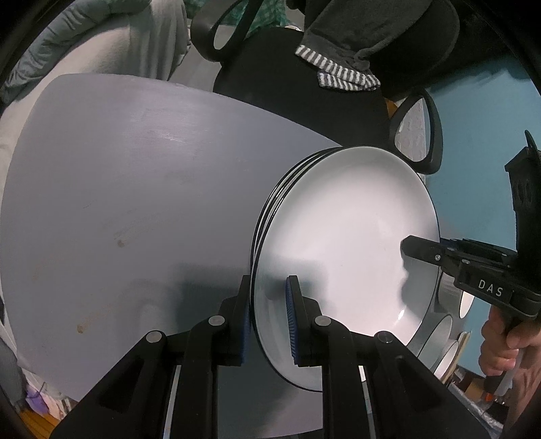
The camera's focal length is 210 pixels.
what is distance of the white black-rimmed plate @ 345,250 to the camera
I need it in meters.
Approximately 0.14 meters.
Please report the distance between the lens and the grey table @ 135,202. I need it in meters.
About 0.13 meters from the camera.
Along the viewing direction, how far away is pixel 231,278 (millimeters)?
158 millimeters or so.
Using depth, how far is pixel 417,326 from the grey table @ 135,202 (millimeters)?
It comes to 260 millimeters.
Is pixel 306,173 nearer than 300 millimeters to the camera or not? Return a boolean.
True
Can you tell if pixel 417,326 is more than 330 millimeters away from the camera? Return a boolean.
False
